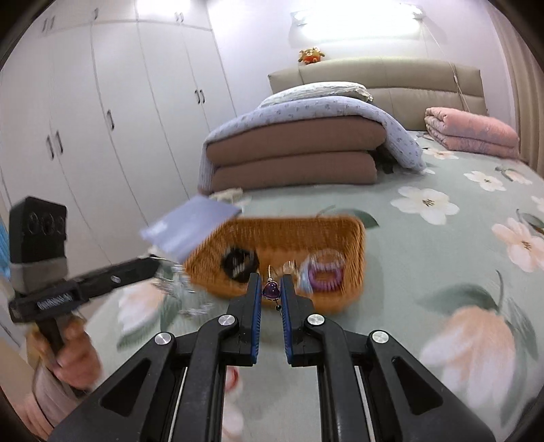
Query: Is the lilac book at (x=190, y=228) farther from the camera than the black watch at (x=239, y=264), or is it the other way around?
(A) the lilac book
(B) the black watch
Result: (A) the lilac book
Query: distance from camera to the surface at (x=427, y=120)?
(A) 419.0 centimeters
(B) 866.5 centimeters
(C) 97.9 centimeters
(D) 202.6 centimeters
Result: (C) 97.9 centimeters
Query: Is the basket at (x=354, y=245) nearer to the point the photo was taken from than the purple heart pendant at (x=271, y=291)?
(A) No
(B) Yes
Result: (A) No
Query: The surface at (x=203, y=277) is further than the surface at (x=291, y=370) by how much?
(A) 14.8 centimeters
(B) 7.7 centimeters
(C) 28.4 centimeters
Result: (A) 14.8 centimeters
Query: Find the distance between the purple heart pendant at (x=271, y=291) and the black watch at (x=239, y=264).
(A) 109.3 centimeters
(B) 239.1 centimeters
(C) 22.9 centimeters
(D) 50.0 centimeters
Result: (C) 22.9 centimeters
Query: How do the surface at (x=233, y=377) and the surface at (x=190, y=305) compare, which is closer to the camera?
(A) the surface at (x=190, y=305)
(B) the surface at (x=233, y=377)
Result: (B) the surface at (x=233, y=377)
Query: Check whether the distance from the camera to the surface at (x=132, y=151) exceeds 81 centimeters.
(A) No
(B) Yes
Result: (B) Yes
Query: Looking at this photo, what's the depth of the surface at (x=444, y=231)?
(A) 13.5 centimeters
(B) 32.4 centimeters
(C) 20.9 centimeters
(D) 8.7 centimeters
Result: (B) 32.4 centimeters
